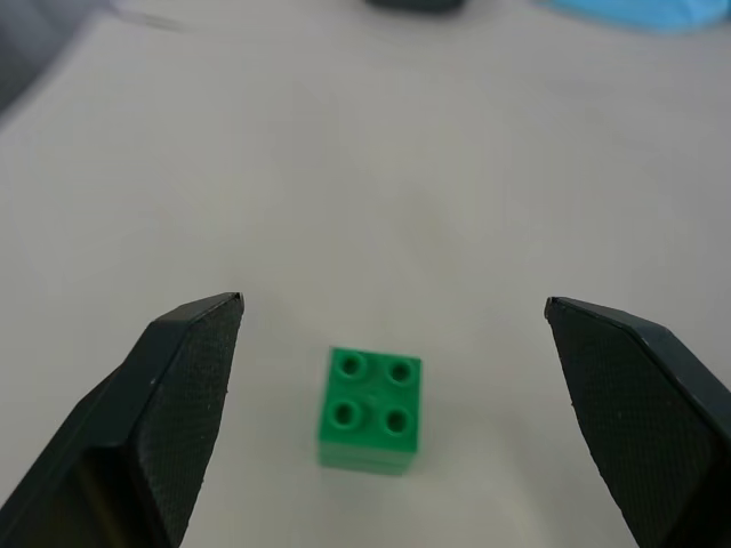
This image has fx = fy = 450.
Q1. How far from the camera would you say the spot at column 633, row 393 is? [cm] Number only.
A1. 7.1

Q2. Distance of the green cube @ column 368, row 409 from the lens? [cm] Number only.
A2. 13.8

Q3. Would you say the spot at column 335, row 422 sits under 9.1 centimetres away from the camera? True or false?
A3. False

Q4. Taking depth into account, what's the distance between the green cube @ column 368, row 409 and the spot at column 633, row 393? [cm] Number only.
A4. 8.2

Q5. how far the spot at column 214, row 391 from the spot at column 335, row 422
[cm] Number only.
A5. 6.0

Q6. how far is it the spot at column 353, row 478 to the spot at column 581, row 346
[cm] Number only.
A6. 8.8

Q7. Which is farther from the spot the photo was taken from, the spot at column 353, row 478 or the spot at column 581, row 346?
A7. spot at column 353, row 478

Q8. depth from camera for the spot at column 213, row 338
[cm] Number only.
A8. 8.3

